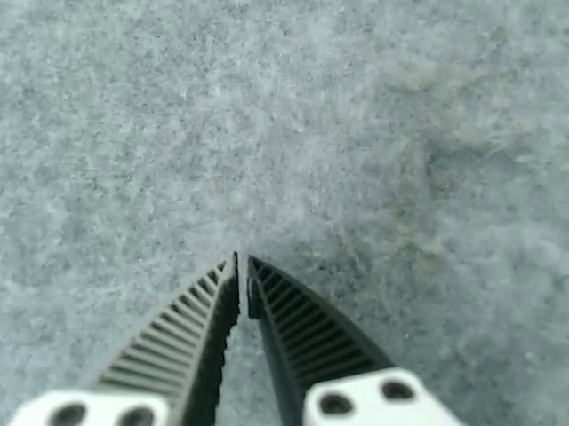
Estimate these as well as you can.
What depth does the camera see the surface at (508, 42) at? Roughly is fine.
=> ~18 cm
What distance is the surface at (50, 293) from the camera at? Roughly is fine.
=> ~16 cm
Please give distance of the surface at (392, 72) from the surface at (172, 57). Roughly is fine.
=> ~10 cm
Say the depth of the surface at (172, 57). Roughly is fine.
=> ~18 cm
Using depth, how far is the surface at (282, 206) from the surface at (50, 293)? Roughly is fine.
=> ~10 cm
Checking: how far is the surface at (179, 104) from my camera right now? Roughly is fine.
=> ~18 cm
